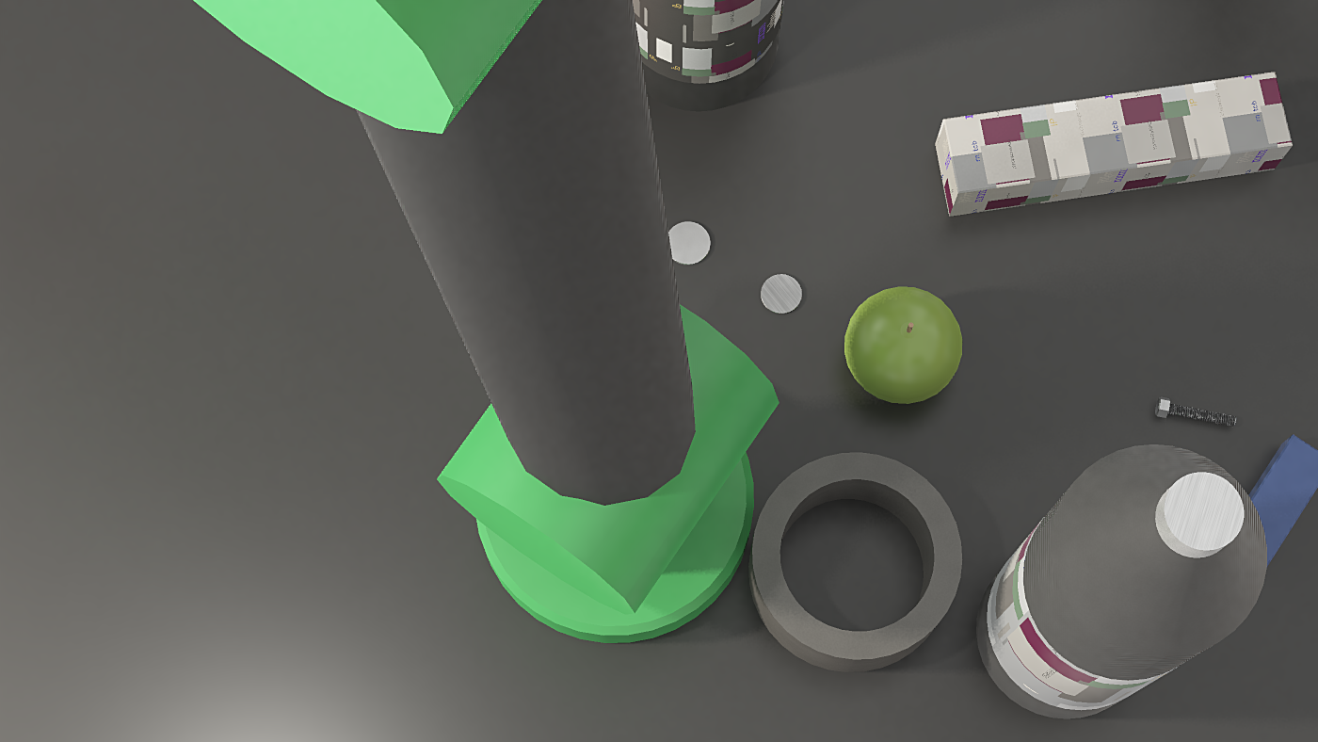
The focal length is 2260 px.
Estimate the camera's range to pixel (916, 516). Answer in centimeters. Reply in plain English.
That's 113.0 cm.
Need to know if the block located at (1285, 490) is further from the camera than the bottle located at (1122, 582). (Y/N)
Y
depth of the coin located at (689, 243)
Answer in centimeters. Reply in plain English.
120.2 cm from the camera.
